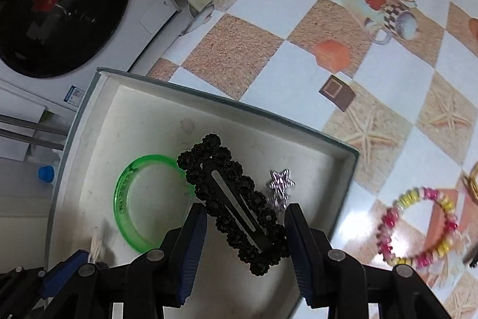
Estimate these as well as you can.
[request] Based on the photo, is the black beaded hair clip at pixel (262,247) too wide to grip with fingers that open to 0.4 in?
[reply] Yes.
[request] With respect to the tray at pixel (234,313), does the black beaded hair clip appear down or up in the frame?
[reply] Up.
